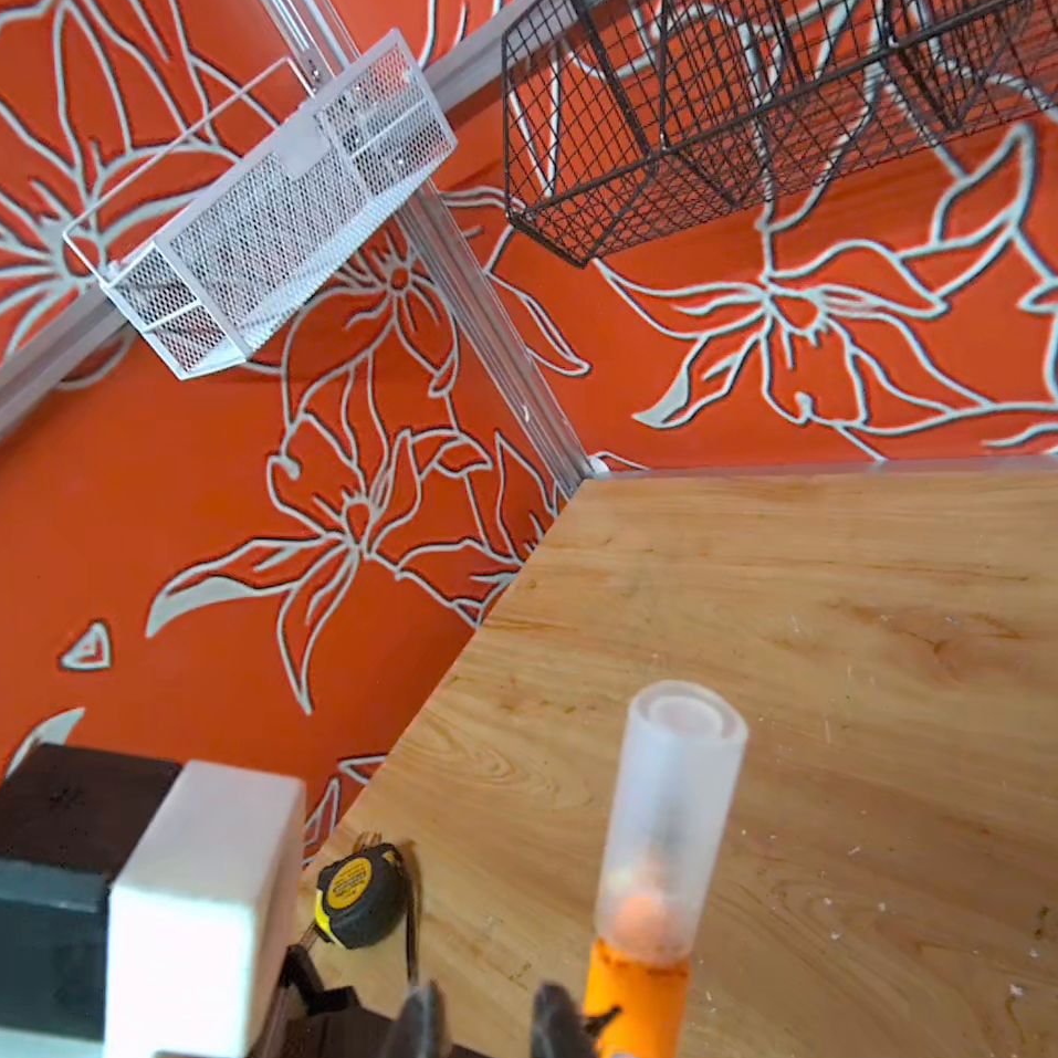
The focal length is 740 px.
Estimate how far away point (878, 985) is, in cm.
36.8
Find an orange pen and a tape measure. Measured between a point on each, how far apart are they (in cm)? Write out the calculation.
Orange pen: pixel (682, 750), depth ≈ 9.6 cm
Tape measure: pixel (358, 911), depth ≈ 55.5 cm
Gap across the image ≈ 23.2 cm
Depth gap = 55.5 - 9.6 = 45.9 cm
Distance = sqrt(gap across the image^2 + depth gap^2) = sqrt(23.2^2 + 45.9^2) = 51.4 cm
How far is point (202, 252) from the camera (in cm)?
46.9
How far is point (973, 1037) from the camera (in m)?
0.334
